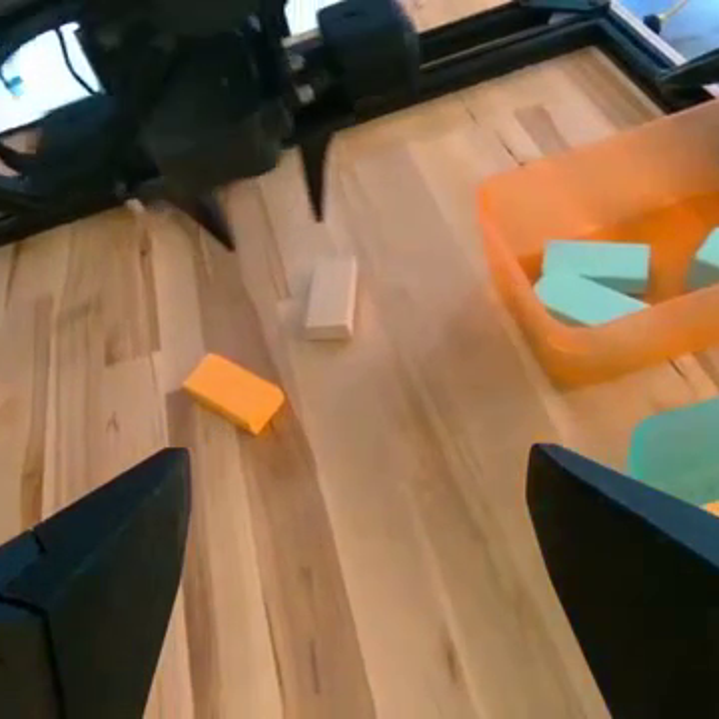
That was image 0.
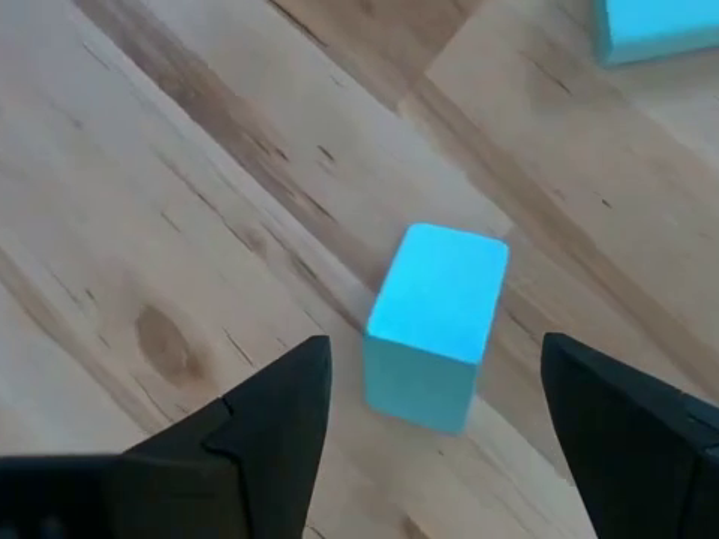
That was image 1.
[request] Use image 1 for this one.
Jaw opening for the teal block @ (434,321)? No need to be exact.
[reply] 31 millimetres
